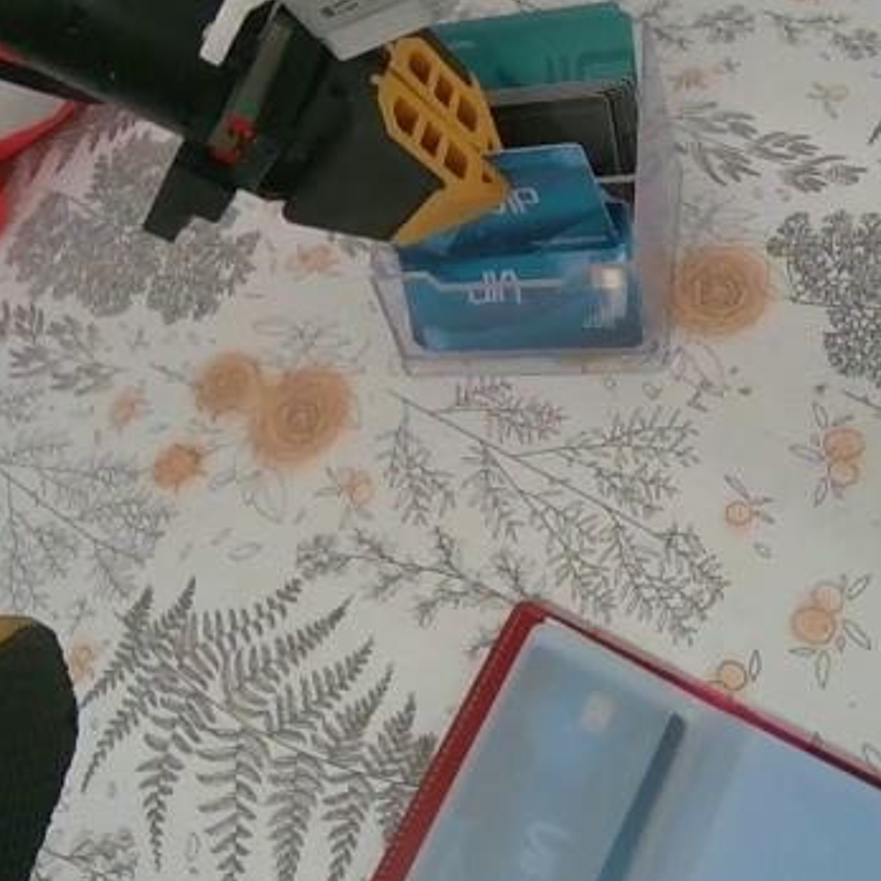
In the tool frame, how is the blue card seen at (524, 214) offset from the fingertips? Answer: left: 1.4 cm, down: 5.4 cm, forward: 25.6 cm
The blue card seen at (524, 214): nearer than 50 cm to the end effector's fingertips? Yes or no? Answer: yes
